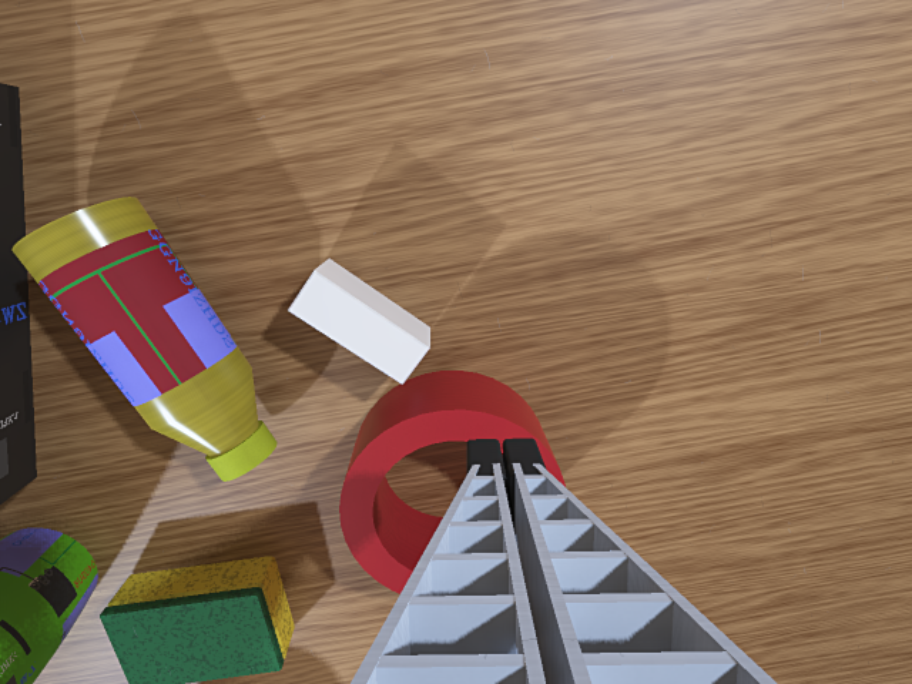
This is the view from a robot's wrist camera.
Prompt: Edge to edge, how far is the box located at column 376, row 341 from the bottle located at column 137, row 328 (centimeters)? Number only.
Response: 3.5

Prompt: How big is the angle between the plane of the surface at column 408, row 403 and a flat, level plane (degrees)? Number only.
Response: 90

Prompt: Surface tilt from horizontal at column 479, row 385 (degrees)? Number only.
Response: 90

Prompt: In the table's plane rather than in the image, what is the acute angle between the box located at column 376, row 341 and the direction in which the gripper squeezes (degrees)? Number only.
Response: 38

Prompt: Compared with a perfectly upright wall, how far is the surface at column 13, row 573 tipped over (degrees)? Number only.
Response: 5

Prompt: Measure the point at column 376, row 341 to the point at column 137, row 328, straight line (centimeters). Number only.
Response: 9.5

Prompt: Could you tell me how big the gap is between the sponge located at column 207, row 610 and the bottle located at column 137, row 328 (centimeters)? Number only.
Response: 7.0

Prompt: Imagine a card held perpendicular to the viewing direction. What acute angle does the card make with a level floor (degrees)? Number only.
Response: 18

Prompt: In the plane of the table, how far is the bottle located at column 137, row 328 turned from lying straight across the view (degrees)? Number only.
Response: 63

